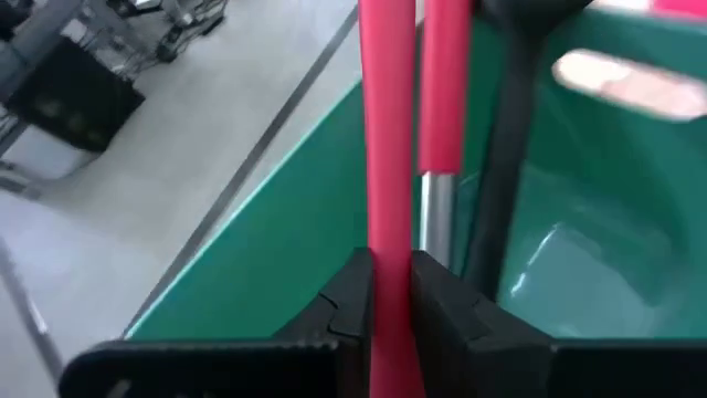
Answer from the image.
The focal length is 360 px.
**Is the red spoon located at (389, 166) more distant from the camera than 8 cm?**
yes

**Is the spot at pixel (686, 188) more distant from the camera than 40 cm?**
no

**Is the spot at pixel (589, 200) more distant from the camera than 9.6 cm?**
yes

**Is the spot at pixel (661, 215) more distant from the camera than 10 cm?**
yes

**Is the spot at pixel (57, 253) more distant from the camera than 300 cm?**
no

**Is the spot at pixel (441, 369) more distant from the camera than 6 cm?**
yes

